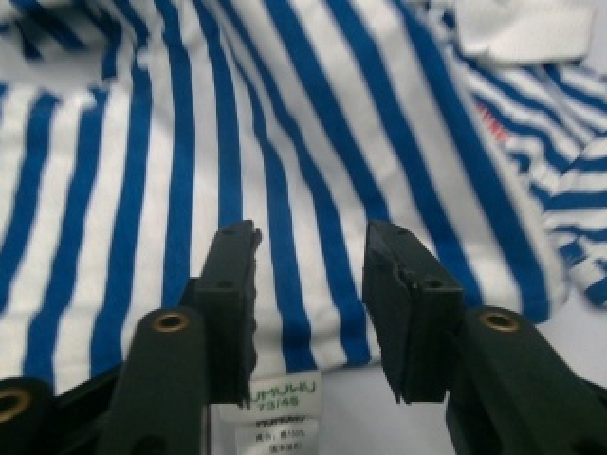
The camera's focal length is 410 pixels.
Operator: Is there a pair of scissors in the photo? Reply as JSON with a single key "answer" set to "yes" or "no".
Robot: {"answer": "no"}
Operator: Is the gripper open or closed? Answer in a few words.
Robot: It is open.
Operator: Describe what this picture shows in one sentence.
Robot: A black two-fingered gripper is positioned over blue and white striped fabric with a white label at its edge, on a pale surface.
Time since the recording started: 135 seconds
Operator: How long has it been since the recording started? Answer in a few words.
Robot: 135 seconds
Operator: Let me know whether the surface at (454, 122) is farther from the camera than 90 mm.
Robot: Yes.
